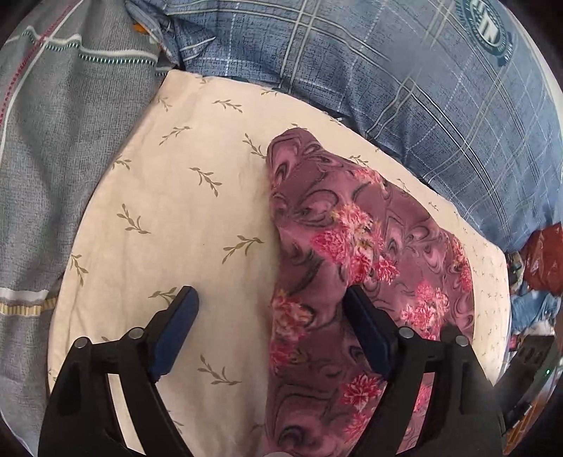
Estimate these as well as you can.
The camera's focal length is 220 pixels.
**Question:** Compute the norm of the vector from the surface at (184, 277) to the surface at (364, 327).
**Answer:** The distance is about 10 cm.

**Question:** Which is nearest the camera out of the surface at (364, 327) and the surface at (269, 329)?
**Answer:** The nearer one is the surface at (364, 327).

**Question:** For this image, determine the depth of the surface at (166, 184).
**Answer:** It's about 13 cm away.

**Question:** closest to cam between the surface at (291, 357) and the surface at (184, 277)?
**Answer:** The surface at (291, 357).

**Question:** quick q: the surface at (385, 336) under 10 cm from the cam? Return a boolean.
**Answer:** true

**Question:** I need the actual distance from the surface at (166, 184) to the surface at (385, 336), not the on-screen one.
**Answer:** It's about 14 cm.

